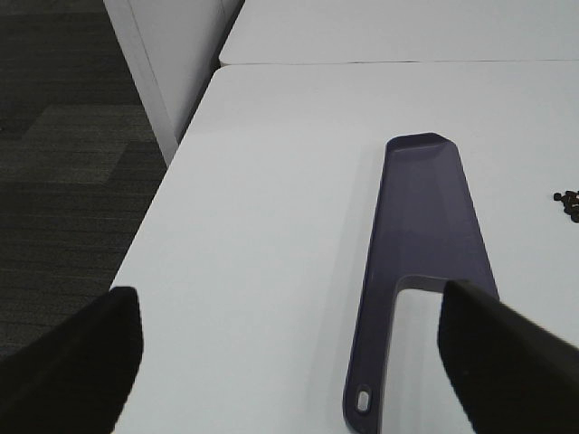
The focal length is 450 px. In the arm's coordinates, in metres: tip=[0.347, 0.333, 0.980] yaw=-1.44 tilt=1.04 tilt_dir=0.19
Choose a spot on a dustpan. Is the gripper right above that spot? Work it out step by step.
Dustpan: at (421, 226)
Where the gripper would land: below the picture
Offset right in the picture: about 0.117 m
Offset up in the picture: about 0.216 m
Picture right, in the arm's axes = (cos(yaw), sin(yaw)) = (cos(-1.44), sin(-1.44)) = (0.130, -0.991)
Picture up, in the arm's axes = (-sin(yaw), cos(yaw)) = (0.991, 0.130)
Move = offset right * picture right + offset up * picture up = 0.117 * (0.130, -0.991) + 0.216 * (0.991, 0.130) = (0.229, -0.088) m
New position = tip + move = (0.347, 0.333) + (0.229, -0.088) = (0.576, 0.245) m
Distance to move = sqrt(0.229^2 + (-0.088)^2) = 0.245 m
Lined up (within 0.02 m)? 0.245 >= 0.02, so no
